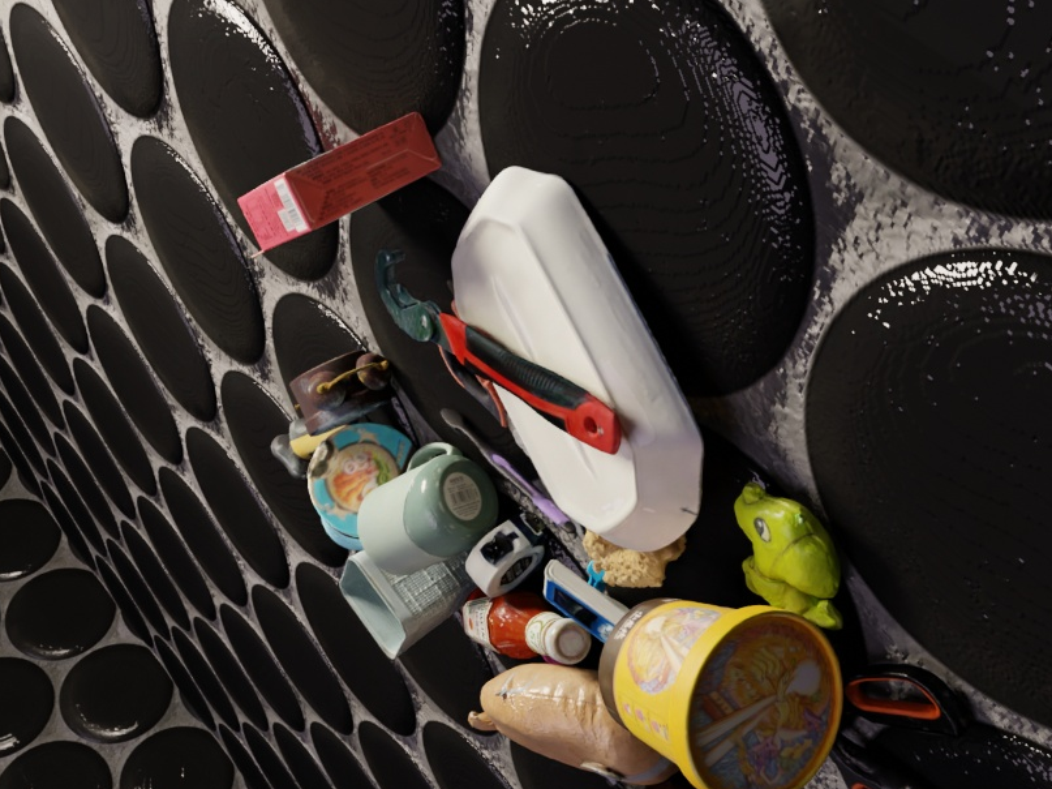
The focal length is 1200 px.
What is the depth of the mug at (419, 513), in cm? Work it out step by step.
Edges: (357, 513), (499, 513)
Actual size parallel to the image plane ≈ 12.2 cm
Size in the image = 499 − 357 = 142 px
Depth = focal length × actual size ÷ size in the image = 1200 × 12.2 ÷ 142 = 103.1 cm
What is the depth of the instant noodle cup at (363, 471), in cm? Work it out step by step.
Edges: (391, 426), (329, 537)
Actual size parallel to the image plane ≈ 12.2 cm
Size in the image = √((391 − 329)² + (537 − 426)²) = 127 px
Depth = focal length × actual size ÷ size in the image = 1200 × 12.2 ÷ 127 = 115.3 cm
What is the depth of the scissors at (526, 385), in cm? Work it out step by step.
Edges: (441, 312), (581, 535)
Actual size parallel to the image plane ≈ 20.5 cm
Size in the image = √((581 − 441)² + (535 − 312)²) = 263 px
Depth = focal length × actual size ÷ size in the image = 1200 × 20.5 ÷ 263 = 93.5 cm
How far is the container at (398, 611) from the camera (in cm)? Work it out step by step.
Edges: (365, 628), (459, 558)
Actual size parallel to the image plane ≈ 11.0 cm
Size in the image = √((459 − 365)² + (628 − 558)²) = 117 px
Depth = focal length × actual size ÷ size in the image = 1200 × 11.0 ÷ 117 = 112.8 cm
